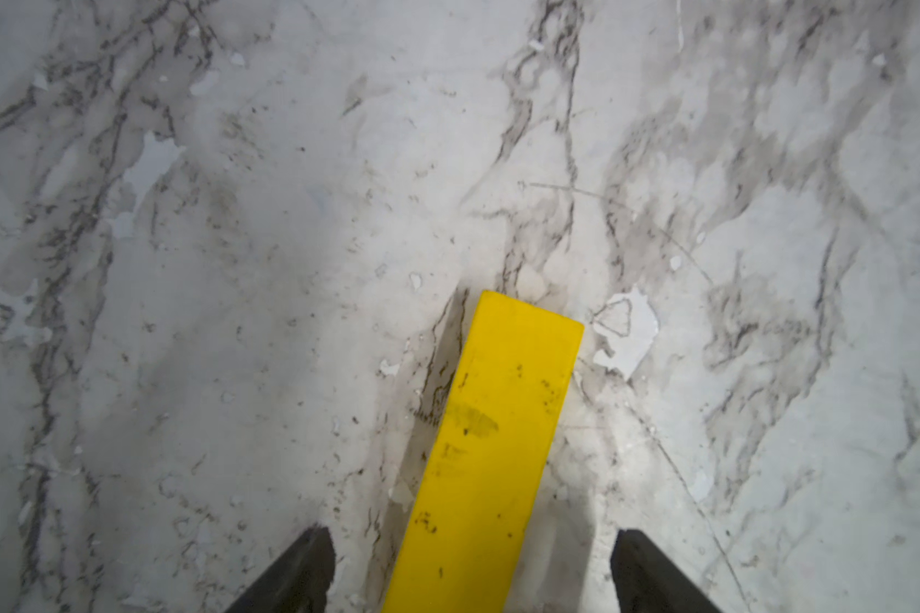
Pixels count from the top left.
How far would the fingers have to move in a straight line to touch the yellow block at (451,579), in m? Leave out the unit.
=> 0.009
